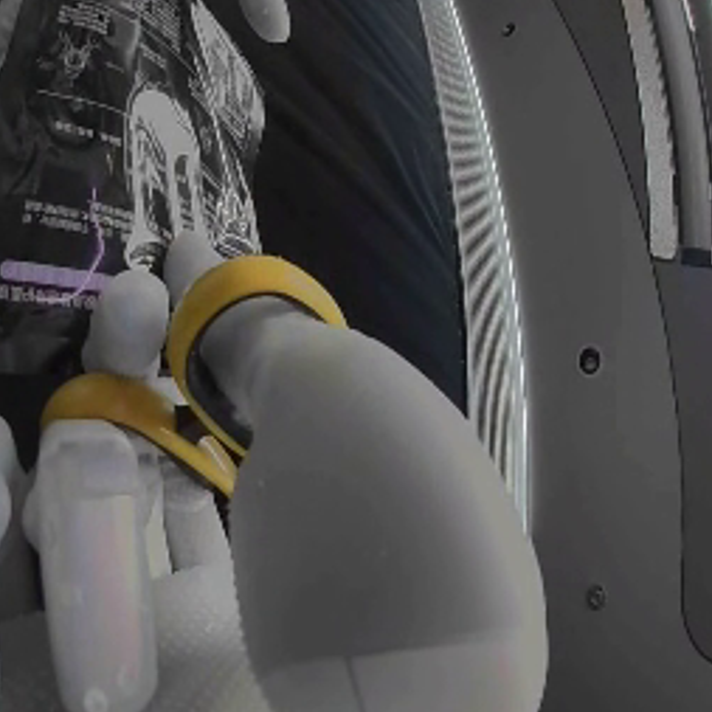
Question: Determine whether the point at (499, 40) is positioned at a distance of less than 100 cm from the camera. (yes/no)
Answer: no

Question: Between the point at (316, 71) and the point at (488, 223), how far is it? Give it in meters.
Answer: 0.906 m

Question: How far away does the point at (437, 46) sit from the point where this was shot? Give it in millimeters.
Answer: 1930 mm

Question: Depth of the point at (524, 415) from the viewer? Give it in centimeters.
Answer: 140.6 cm

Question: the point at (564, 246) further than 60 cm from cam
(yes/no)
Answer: yes

